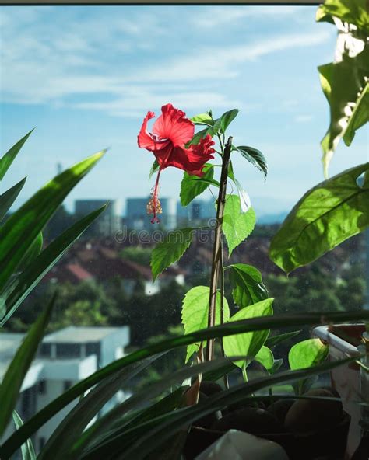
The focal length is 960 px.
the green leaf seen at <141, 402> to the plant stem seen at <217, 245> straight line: 30.5cm
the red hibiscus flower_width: 9.6cm
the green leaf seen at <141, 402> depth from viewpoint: 92.3cm
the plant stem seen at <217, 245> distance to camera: 117.7cm
